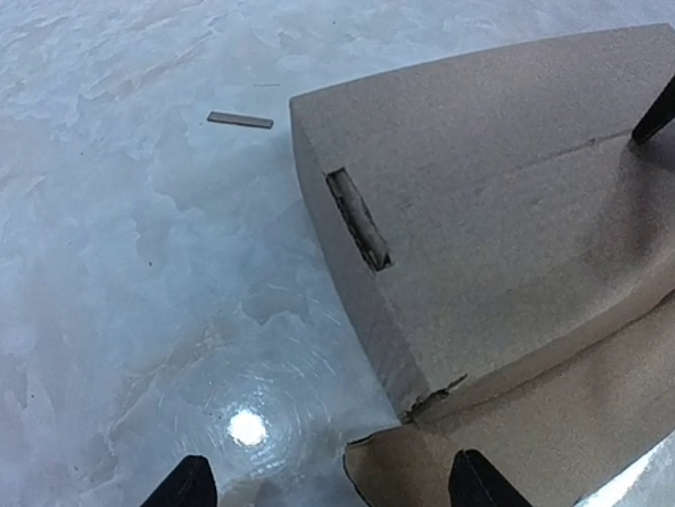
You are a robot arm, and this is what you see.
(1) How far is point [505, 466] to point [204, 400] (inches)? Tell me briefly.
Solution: Going straight from point [505, 466] to point [204, 400] covers 3.8 in.
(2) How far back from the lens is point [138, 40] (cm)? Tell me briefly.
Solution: Looking through the camera, point [138, 40] is about 22.7 cm away.
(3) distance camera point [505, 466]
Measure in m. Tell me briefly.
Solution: From where the picture was taken, point [505, 466] is about 0.128 m away.
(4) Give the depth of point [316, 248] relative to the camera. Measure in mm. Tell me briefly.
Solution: The depth of point [316, 248] is 167 mm.
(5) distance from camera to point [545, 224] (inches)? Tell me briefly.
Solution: From the viewpoint of this photo, point [545, 224] is 4.4 in away.
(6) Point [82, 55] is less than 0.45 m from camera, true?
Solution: yes
